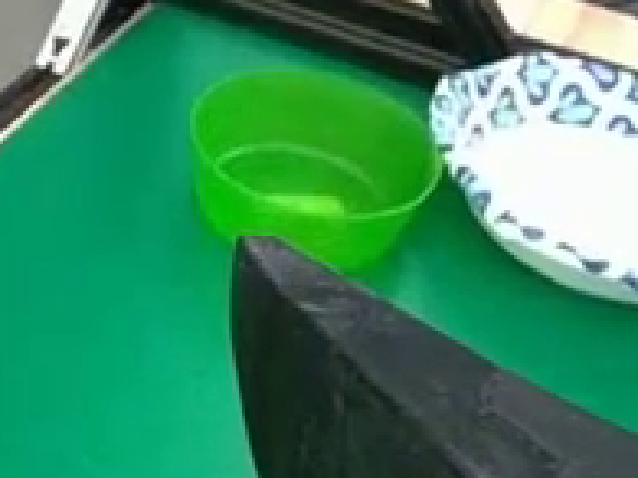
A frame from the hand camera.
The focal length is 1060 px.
Looking at this photo, what's the depth of the point at (x=436, y=368), in mm? Answer: 83
Camera distance of the point at (x=204, y=440), in mm? Answer: 434
What is the distance between the camera and the point at (x=564, y=11), in mm? Answer: 793
Need to know if the point at (x=417, y=93) is further from the camera than the point at (x=184, y=329). Answer: Yes.
Under 1000 mm from the camera, the point at (x=371, y=132)? Answer: Yes.
Let me know the depth of the point at (x=312, y=63). Give it in mm. Answer: 682
